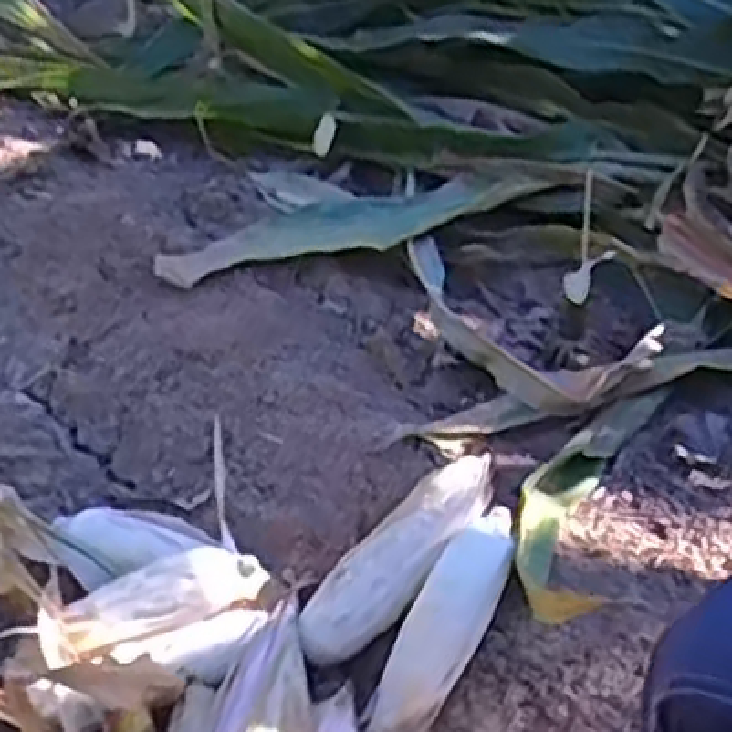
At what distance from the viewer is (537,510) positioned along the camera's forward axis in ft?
3.45

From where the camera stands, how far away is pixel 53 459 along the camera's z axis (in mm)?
1264

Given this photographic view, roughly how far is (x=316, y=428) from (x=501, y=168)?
0.55m

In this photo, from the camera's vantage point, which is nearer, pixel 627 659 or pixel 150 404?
pixel 627 659

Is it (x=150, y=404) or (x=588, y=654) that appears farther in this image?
(x=150, y=404)

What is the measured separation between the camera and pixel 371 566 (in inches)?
38.74

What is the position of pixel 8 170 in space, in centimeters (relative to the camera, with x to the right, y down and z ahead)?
(-48.1, -26.2, 164.8)

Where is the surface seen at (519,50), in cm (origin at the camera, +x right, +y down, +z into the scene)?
(22.3, -45.4, 167.2)

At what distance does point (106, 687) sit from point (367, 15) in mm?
1354

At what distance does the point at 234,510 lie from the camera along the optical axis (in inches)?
44.36

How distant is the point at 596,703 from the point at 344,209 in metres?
0.80

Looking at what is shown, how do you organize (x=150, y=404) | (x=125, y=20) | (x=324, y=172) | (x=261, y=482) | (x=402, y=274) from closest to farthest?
(x=261, y=482)
(x=150, y=404)
(x=402, y=274)
(x=324, y=172)
(x=125, y=20)

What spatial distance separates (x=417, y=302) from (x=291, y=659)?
58.3 cm

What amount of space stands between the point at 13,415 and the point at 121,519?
298mm

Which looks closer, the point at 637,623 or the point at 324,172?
the point at 637,623

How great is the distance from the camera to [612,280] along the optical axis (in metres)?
1.41

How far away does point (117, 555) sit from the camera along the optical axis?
1.07m

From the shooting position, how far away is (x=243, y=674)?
0.94m

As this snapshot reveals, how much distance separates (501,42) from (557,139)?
18.6 centimetres

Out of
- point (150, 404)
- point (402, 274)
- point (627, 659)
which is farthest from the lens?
point (402, 274)

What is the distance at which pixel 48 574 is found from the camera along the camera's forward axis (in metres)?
1.06

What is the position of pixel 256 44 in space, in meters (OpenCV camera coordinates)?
(-0.154, -0.461, 1.719)

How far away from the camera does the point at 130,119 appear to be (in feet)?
5.60
